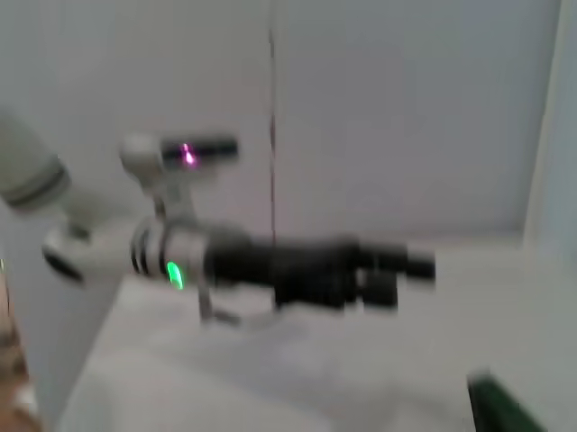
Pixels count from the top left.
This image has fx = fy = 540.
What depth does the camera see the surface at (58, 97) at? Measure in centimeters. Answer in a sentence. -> The surface at (58, 97) sits 70.4 centimeters from the camera.
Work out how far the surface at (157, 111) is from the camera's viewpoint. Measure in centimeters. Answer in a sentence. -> The depth of the surface at (157, 111) is 72.8 centimeters.
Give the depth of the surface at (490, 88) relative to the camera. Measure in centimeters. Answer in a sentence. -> The distance from the camera to the surface at (490, 88) is 76.2 centimeters.
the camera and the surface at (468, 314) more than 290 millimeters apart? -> yes
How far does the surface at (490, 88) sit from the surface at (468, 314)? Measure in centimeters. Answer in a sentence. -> The real-world distance between the surface at (468, 314) and the surface at (490, 88) is approximately 34.6 centimeters.
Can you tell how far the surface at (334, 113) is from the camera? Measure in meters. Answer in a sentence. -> The surface at (334, 113) appears at a camera distance of 0.758 meters.
